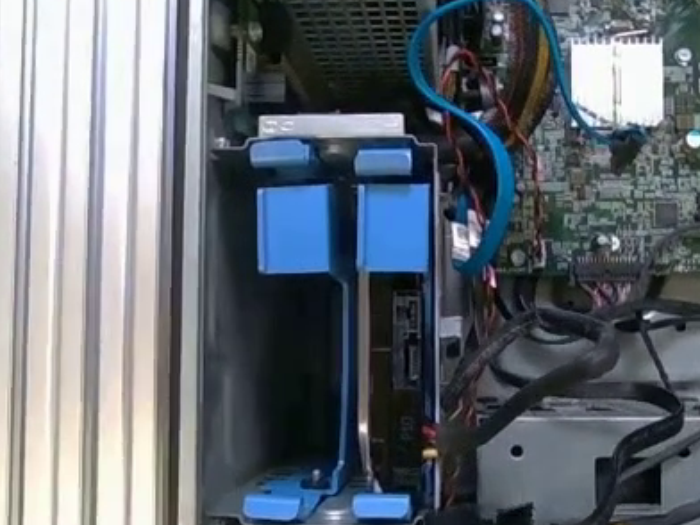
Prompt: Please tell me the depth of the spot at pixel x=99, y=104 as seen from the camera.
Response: That's 39.5 centimeters.

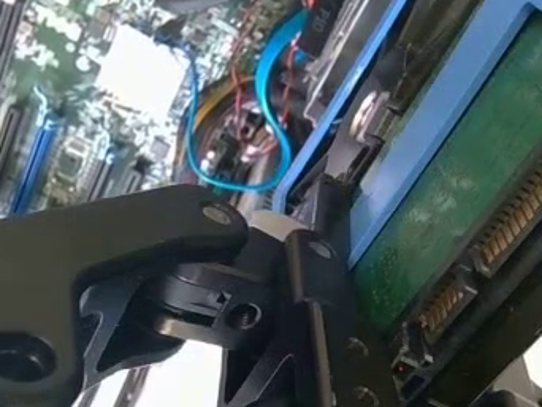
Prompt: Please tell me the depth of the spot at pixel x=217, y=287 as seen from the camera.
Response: That's 11.0 centimeters.

